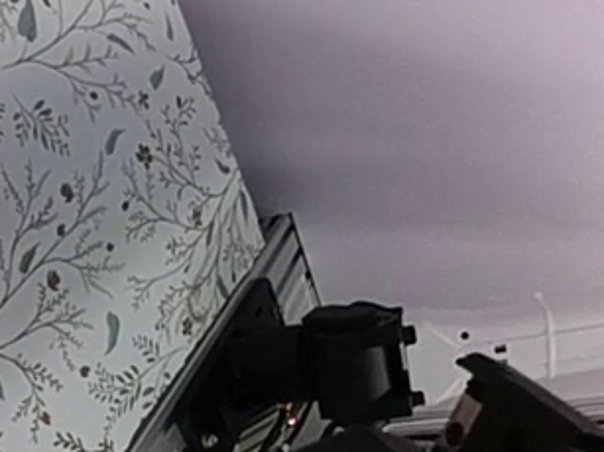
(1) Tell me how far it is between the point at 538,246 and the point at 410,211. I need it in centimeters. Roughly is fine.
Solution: about 14 cm
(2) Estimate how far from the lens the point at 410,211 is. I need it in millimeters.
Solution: about 685 mm
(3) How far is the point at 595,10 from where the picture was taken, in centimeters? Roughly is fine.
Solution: about 55 cm
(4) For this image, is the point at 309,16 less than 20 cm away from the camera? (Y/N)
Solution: N
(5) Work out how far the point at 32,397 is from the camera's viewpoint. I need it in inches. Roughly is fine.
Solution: about 13 in
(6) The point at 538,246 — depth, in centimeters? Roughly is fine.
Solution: about 68 cm
